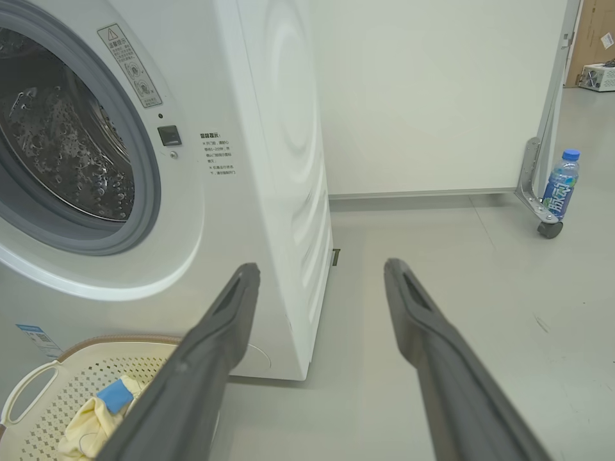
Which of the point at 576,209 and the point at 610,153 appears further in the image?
the point at 610,153

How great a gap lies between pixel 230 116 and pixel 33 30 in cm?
21.2

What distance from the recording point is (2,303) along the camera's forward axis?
0.586 meters

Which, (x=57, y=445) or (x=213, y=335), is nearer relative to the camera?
(x=213, y=335)

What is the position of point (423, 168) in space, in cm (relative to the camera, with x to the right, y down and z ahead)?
(35.1, -18.7, 94.7)

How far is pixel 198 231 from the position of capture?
419 millimetres

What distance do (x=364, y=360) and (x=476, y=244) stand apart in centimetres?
47.0

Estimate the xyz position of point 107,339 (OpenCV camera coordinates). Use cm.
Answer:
(-34.1, 18.6, 55.2)

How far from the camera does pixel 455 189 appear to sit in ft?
3.177

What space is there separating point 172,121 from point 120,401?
478 mm

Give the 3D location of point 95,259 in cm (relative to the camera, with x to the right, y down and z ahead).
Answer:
(-32.5, 4.5, 49.8)

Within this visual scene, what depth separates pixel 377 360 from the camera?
0.592 metres

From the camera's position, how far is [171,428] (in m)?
0.059

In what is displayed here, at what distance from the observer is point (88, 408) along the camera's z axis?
1.621 ft

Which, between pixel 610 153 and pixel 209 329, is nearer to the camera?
pixel 209 329

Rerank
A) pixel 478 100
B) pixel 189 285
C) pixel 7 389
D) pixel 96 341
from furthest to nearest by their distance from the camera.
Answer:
pixel 478 100 > pixel 7 389 > pixel 96 341 > pixel 189 285

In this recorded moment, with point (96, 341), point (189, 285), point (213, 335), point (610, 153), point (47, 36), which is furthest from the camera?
point (610, 153)

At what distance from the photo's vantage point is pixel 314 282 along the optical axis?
63.4 cm

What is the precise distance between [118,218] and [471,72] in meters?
0.860

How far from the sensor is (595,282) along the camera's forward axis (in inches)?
26.30

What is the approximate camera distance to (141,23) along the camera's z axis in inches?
10.98

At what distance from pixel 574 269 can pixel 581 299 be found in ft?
0.355

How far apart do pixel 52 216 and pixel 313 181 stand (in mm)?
432
